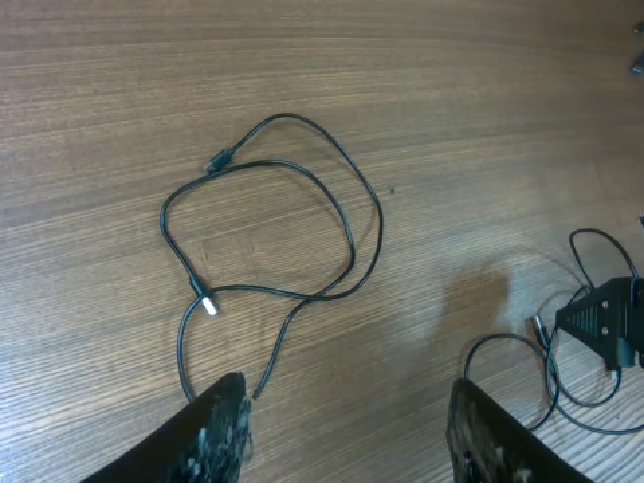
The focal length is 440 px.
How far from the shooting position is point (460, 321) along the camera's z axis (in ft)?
1.279

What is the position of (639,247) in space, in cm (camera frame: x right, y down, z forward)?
(38.5, 0.7, 49.8)

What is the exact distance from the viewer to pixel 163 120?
365mm

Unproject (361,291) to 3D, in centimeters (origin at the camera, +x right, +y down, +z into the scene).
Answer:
(3.4, 4.3, 37.0)

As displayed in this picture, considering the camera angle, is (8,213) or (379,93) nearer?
(8,213)

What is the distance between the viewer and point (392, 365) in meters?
0.356

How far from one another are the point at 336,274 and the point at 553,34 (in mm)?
492

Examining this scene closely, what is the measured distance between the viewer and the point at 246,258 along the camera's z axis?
34.9cm

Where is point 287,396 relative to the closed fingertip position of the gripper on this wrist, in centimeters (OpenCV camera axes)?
(-3.1, 8.1, 23.0)

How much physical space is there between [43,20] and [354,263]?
12.54 inches

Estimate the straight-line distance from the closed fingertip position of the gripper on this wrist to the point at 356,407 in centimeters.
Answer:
26.1

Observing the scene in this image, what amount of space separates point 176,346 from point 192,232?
86 mm

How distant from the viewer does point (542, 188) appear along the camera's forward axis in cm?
47.7

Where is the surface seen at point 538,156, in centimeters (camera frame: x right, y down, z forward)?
(25.4, -10.0, 49.2)

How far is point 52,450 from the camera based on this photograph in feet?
0.901

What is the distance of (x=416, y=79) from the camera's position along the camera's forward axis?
18.49 inches

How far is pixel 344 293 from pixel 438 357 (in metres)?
0.101

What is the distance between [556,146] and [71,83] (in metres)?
0.504

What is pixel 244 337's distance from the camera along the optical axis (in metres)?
0.329

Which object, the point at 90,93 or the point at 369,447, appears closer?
the point at 369,447

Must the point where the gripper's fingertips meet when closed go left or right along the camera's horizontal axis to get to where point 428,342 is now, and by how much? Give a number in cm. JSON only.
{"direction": "right", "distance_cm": 8.7}

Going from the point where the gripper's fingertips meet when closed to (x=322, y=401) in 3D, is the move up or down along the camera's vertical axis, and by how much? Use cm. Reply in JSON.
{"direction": "down", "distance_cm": 8.8}

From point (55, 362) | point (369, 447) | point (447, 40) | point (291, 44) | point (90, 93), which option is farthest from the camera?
point (447, 40)

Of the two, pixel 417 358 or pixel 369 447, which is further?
pixel 417 358

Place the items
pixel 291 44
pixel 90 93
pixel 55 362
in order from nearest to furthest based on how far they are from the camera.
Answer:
pixel 55 362 < pixel 90 93 < pixel 291 44

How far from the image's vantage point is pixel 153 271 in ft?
1.067

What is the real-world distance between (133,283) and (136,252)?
0.91 inches
